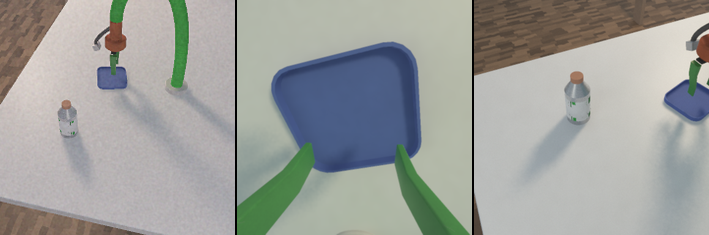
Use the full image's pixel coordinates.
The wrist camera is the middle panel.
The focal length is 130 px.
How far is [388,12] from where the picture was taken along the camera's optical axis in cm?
9.8

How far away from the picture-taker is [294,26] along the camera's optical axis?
11.0 cm

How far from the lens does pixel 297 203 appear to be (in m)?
0.21

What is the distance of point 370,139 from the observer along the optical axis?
14.4 centimetres

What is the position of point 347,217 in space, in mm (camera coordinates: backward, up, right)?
(-214, -159, -10)

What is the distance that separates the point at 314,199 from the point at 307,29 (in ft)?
0.69

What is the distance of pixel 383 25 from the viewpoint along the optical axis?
0.10 metres

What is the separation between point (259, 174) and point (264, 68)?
141mm

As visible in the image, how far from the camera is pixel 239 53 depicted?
4.83 inches

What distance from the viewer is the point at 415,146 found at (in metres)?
0.14

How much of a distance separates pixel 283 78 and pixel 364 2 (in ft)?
0.29

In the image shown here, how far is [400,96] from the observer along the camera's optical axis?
0.397ft

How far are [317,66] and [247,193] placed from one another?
0.21 meters

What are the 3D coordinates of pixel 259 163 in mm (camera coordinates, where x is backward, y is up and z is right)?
(-178, -58, -118)

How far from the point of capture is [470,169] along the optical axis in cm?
15.4

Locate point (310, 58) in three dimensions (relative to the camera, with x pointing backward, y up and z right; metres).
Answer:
(-0.118, 0.051, -0.037)
